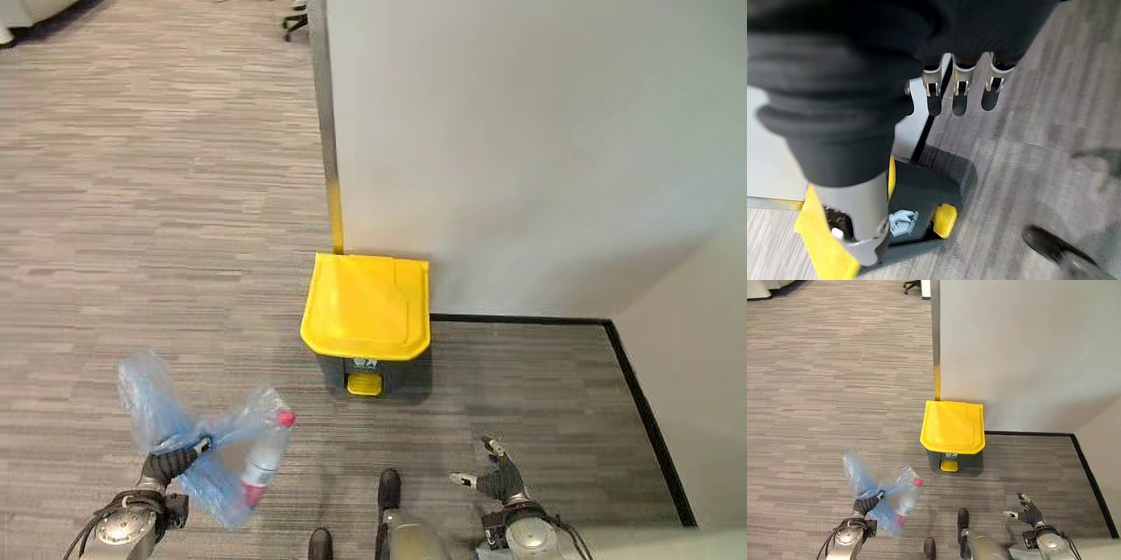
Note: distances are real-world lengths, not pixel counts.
Query: Give an estimate of the distance between point x=950, y=126 and point x=919, y=230.
Result: approx. 46.2 cm
Query: Calculate the distance from point x=941, y=148 to point x=1098, y=127.
Result: approx. 53.1 cm
Query: Which sits in front relative to the camera, point x=941, y=148 or point x=919, y=230?
Result: point x=919, y=230
Query: From the camera, how far is point x=1001, y=28?
Result: approx. 6.6 cm
Query: Point x=1098, y=127 — depth?
Result: approx. 54.7 cm
Query: Please verify whether the lens is less than 50 cm from point x=950, y=126. Answer yes or no.
Result: no
Query: How far would I have to move to get from point x=928, y=200 to point x=1001, y=28 in a straight line?
Result: approx. 54.9 cm
Query: Under 37 cm from the camera, point x=1024, y=136? Answer yes or no.
Result: no
